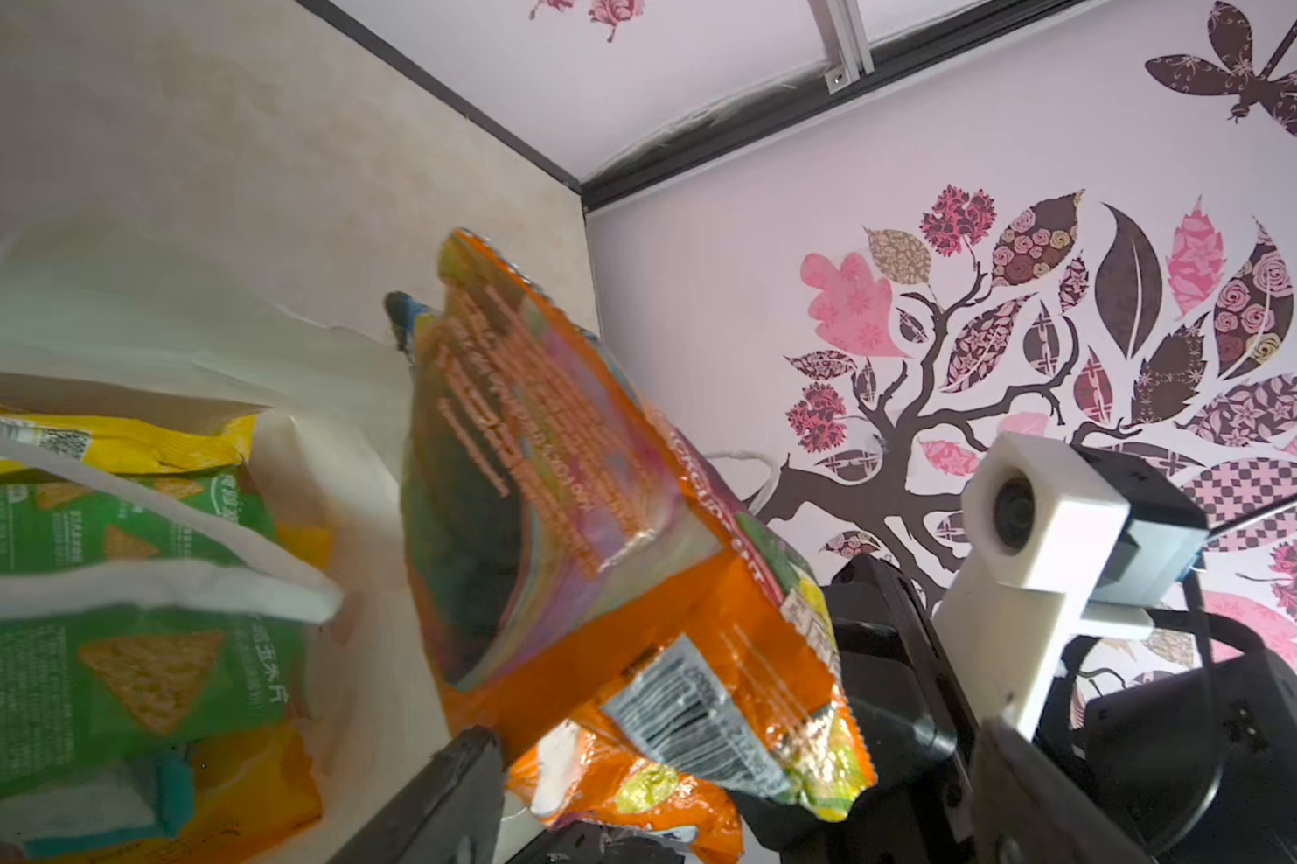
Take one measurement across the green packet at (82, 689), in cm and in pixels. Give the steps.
Real size ~ 5.5 cm
Edge pixels: (65, 616), (101, 766)
Size in pixels = sqrt((101 - 65)**2 + (766 - 616)**2) = 154 px
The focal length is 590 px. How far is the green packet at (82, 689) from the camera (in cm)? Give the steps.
Distance from the camera = focal length * real size / size in pixels = 590 * 5.5 / 154 = 21.1 cm
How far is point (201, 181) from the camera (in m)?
0.399
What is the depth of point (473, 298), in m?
0.106
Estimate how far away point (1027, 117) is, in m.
0.708
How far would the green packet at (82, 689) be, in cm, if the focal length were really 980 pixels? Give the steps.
Distance from the camera = focal length * real size / size in pixels = 980 * 5.5 / 154 = 35.0 cm
